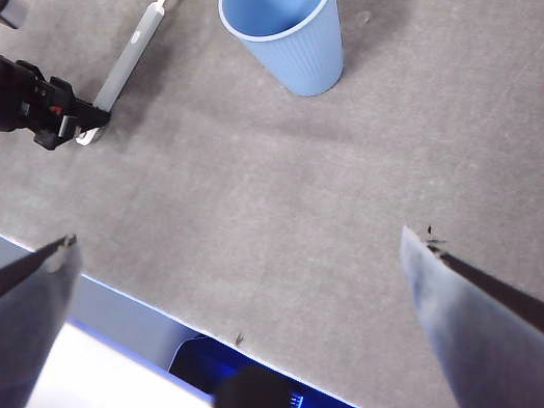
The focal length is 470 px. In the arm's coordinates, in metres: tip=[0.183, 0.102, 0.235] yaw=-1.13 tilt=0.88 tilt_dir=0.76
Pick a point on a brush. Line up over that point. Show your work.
Brush: pixel (139, 38)
Going straight down, the gripper lands at: (356, 331)
Error right in the picture ≈ -0.194 m
Error up in the picture ≈ 0.290 m
Picture right, in the arm's axes = (cos(yaw), sin(yaw)) = (cos(-1.13), sin(-1.13)) = (0.427, -0.904)
Picture up, in the arm's axes = (-sin(yaw), cos(yaw)) = (0.904, 0.427)
Move = error right * picture right + error up * picture up = -0.194 * (0.427, -0.904) + 0.290 * (0.904, 0.427) = (0.179, 0.299) m
New position = tip + move = (0.183, 0.102) + (0.179, 0.299) = (0.362, 0.401) m
Distance to move = sqrt(0.179^2 + 0.299^2) = 0.348 m
Lined up to begin with (within 0.02 m)? 0.348 >= 0.02, so no
